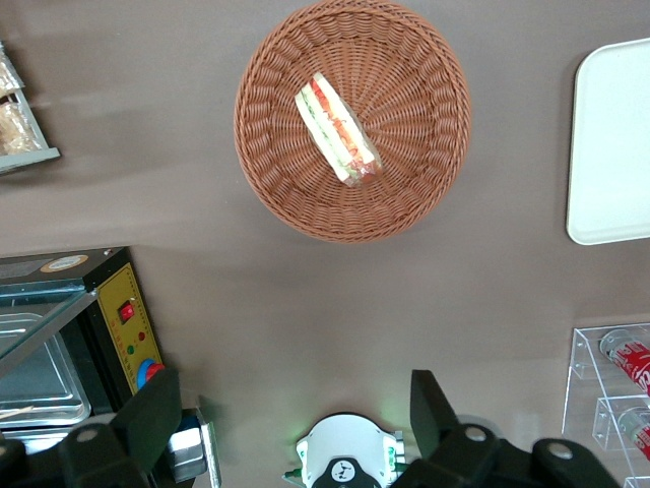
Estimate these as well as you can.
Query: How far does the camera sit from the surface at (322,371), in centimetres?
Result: 69.3 centimetres
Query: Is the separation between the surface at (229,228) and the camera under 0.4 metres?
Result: no
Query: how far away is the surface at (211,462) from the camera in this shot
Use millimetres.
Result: 681 millimetres
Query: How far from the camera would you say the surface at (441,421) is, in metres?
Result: 0.113 metres
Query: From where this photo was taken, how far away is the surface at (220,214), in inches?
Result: 23.4 inches
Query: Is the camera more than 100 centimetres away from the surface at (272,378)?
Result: no
